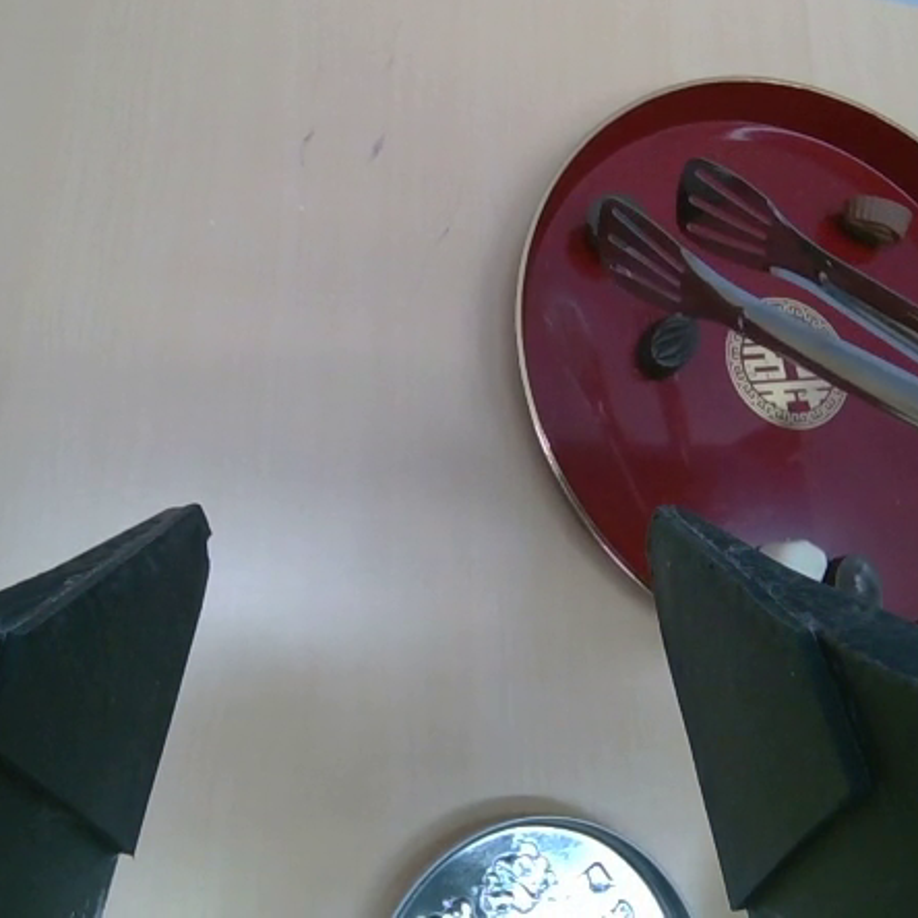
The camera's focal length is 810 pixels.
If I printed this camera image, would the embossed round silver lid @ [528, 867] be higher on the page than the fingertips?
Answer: No.
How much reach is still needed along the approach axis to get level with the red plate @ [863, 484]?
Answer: 150 millimetres or so.
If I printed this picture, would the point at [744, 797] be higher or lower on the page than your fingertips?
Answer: In the picture, the point at [744, 797] appears lower than the fingertips.
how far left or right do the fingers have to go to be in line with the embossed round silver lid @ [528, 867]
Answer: I'd say 34 millimetres right.
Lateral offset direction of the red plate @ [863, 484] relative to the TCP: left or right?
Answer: I'm going with right.
